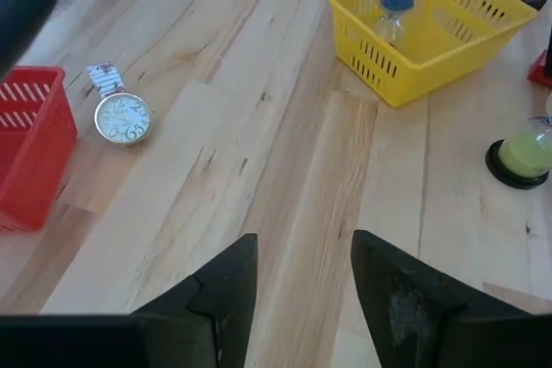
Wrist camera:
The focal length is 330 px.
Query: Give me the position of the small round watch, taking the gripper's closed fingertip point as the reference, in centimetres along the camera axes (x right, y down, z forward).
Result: (-13.2, -7.3, 14.4)
